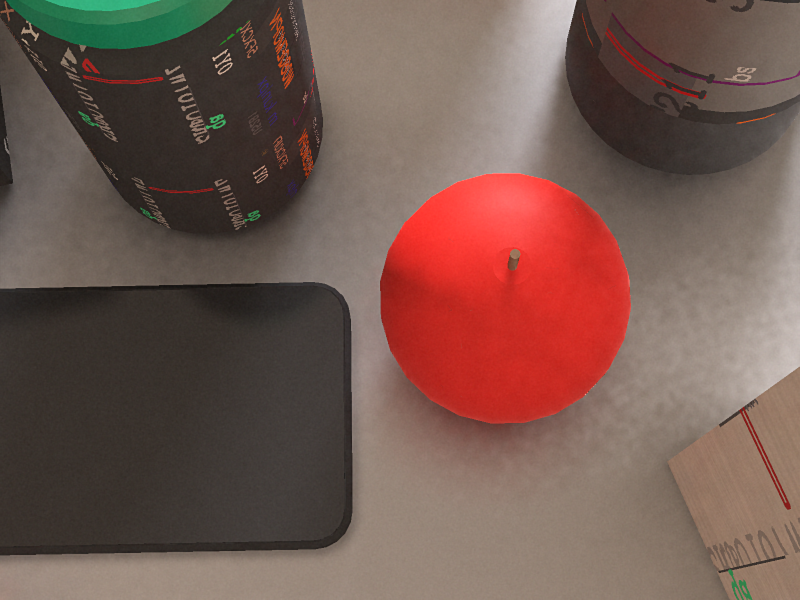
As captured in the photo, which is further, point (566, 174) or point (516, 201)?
point (566, 174)

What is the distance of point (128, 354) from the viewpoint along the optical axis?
371 millimetres

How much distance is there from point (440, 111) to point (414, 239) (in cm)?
7.9

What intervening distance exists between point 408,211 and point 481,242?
0.234 feet

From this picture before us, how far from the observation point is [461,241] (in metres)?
0.324

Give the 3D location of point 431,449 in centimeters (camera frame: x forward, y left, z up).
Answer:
(37.1, -0.9, -4.4)

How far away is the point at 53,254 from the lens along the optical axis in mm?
388

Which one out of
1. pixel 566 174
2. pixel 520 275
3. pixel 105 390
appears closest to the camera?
pixel 520 275

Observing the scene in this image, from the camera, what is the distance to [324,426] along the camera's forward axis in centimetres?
36.5

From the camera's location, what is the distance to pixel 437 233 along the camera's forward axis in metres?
0.328

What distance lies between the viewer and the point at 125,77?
27.7 cm

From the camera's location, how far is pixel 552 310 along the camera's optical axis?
0.319 metres

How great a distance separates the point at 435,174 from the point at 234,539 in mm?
126

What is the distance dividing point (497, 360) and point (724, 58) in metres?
0.094

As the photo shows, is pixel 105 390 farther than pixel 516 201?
Yes

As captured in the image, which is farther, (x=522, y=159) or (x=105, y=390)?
(x=522, y=159)

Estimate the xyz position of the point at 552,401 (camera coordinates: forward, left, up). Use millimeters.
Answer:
(332, -40, -26)

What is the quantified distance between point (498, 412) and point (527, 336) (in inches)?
1.03

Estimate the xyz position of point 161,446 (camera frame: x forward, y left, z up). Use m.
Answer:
(0.364, 0.068, -0.042)

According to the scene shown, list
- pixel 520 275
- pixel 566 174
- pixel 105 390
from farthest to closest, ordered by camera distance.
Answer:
pixel 566 174
pixel 105 390
pixel 520 275

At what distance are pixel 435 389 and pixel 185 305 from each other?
0.280 ft

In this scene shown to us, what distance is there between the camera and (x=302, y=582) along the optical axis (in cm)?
36.2

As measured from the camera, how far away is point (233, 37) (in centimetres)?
27.8
